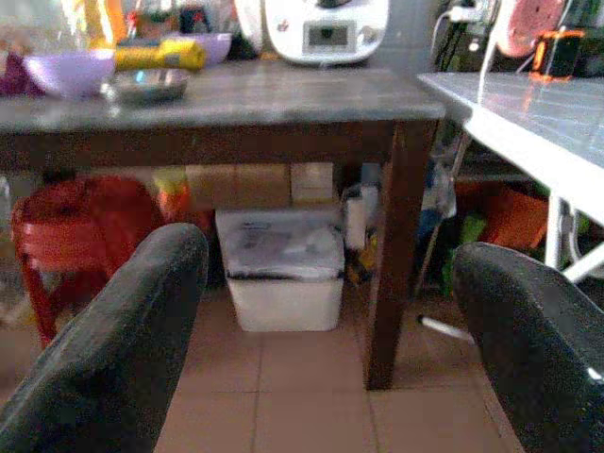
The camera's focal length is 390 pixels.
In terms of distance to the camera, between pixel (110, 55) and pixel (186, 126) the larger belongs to pixel (110, 55).
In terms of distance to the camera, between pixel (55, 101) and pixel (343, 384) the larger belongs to pixel (343, 384).
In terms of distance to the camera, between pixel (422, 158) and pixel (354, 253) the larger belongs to pixel (354, 253).
